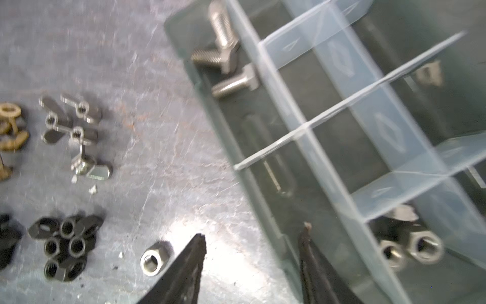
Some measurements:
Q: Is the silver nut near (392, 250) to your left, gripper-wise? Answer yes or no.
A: No.
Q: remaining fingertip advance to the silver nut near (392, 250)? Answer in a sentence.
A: The remaining forward travel before the fingers are even with the silver nut near (392, 250) is 0.038 metres.
